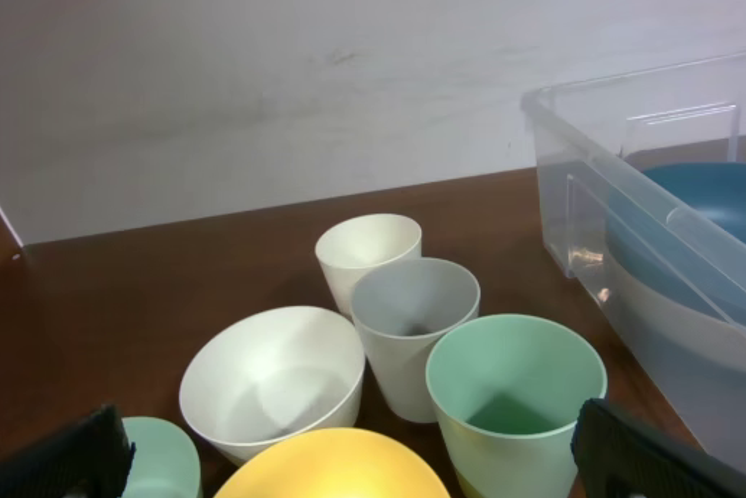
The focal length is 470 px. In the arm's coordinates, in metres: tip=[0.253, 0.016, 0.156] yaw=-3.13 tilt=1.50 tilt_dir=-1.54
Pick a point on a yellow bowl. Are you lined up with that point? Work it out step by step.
Yellow bowl: at (341, 474)
Spot straight below the gripper: below the picture
Offset right in the picture ≈ -0.032 m
Offset up in the picture ≈ 0.088 m
Picture right, in the arm's axes = (cos(yaw), sin(yaw)) = (cos(-3.13), sin(-3.13)) = (-1.000, -0.012)
Picture up, in the arm's axes = (-sin(yaw), cos(yaw)) = (0.012, -1.000)
Move = offset right × picture right + offset up × picture up = -0.032 × (-1.000, -0.012) + 0.088 × (0.012, -1.000) = (0.033, -0.088) m
Target = tip + move = (0.253, 0.016) + (0.033, -0.088) = (0.286, -0.072) m
Distance to move = √(0.033² + (-0.088)²) = 0.094 m
Lined up (within 0.02 m)? 0.094 ≥ 0.02, so no
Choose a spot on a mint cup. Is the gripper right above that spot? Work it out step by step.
Mint cup: at (514, 368)
Spot straight below the gripper: below the picture
Offset right in the picture ≈ 0.066 m
Offset up in the picture ≈ 0.124 m
Picture right, in the arm's axes = (cos(yaw), sin(yaw)) = (cos(-3.13), sin(-3.13)) = (-1.000, -0.012)
Picture up, in the arm's axes = (-sin(yaw), cos(yaw)) = (0.012, -1.000)
Move = offset right × picture right + offset up × picture up = 0.066 × (-1.000, -0.012) + 0.124 × (0.012, -1.000) = (-0.065, -0.125) m
Target = tip + move = (0.253, 0.016) + (-0.065, -0.125) = (0.188, -0.109) m
Distance to move = √((-0.065)² + (-0.125)²) = 0.141 m
Lined up (within 0.02 m)? 0.141 ≥ 0.02, so no
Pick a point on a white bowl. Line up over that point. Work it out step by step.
White bowl: at (276, 373)
Spot straight below the gripper: below the picture
Offset right in the picture ≈ -0.092 m
Offset up in the picture ≈ 0.198 m
Picture right, in the arm's axes = (cos(yaw), sin(yaw)) = (cos(-3.13), sin(-3.13)) = (-1.000, -0.012)
Picture up, in the arm's axes = (-sin(yaw), cos(yaw)) = (0.012, -1.000)
Move = offset right × picture right + offset up × picture up = -0.092 × (-1.000, -0.012) + 0.198 × (0.012, -1.000) = (0.094, -0.197) m
Target = tip + move = (0.253, 0.016) + (0.094, -0.197) = (0.347, -0.181) m
Distance to move = √(0.094² + (-0.197)²) = 0.218 m
Lined up to begin with (within 0.02 m)? 0.218 ≥ 0.02, so no
